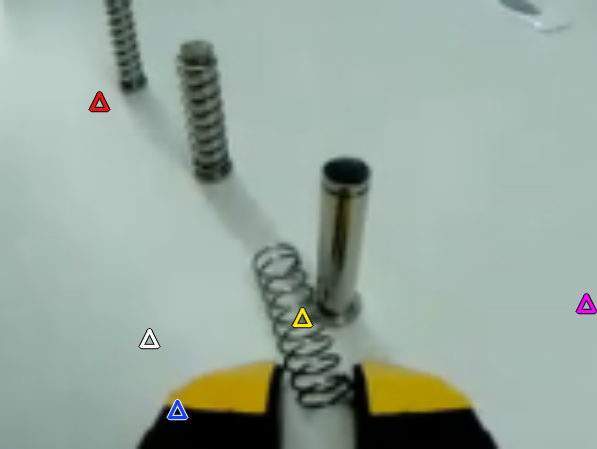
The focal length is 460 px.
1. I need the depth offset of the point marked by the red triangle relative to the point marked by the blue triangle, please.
144 millimeters.
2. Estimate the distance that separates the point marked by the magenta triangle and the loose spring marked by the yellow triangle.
My estimate is 101 millimeters.
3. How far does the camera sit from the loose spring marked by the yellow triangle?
Roughly 141 millimeters from the viewpoint.
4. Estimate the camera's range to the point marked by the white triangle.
That's 135 millimeters.
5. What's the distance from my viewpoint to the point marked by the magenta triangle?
The depth is 140 millimeters.
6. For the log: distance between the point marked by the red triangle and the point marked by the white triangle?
They're about 151 millimeters apart.
